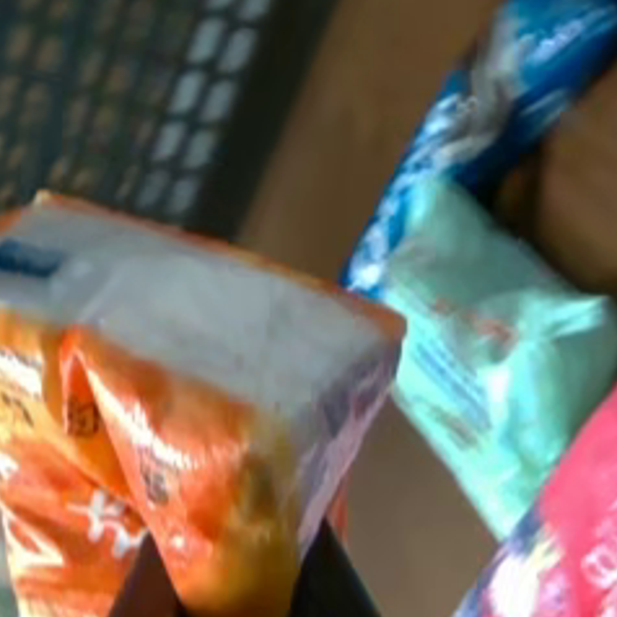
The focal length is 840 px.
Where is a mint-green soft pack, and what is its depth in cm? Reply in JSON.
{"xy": [514, 351], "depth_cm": 22.2}
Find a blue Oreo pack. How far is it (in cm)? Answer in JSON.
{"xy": [543, 58], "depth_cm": 26.4}
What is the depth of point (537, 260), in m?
0.277
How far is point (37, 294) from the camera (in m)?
0.093
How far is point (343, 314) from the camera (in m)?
0.090
